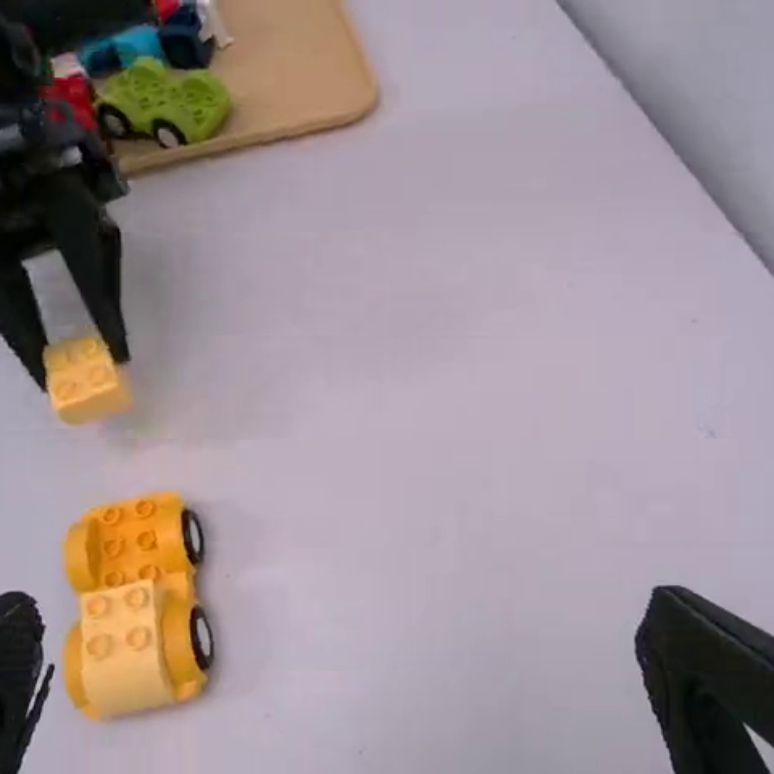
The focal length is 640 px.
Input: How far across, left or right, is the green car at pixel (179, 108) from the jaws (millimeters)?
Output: Around 118 mm to the left.
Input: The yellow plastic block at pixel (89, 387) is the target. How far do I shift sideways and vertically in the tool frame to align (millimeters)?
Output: Go 118 mm to the left and 52 mm down.
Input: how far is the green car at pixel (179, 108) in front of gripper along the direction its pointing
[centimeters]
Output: 42.3 cm.
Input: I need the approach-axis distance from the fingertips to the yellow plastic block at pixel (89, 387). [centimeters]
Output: Roughly 19.3 cm ahead of the tips.
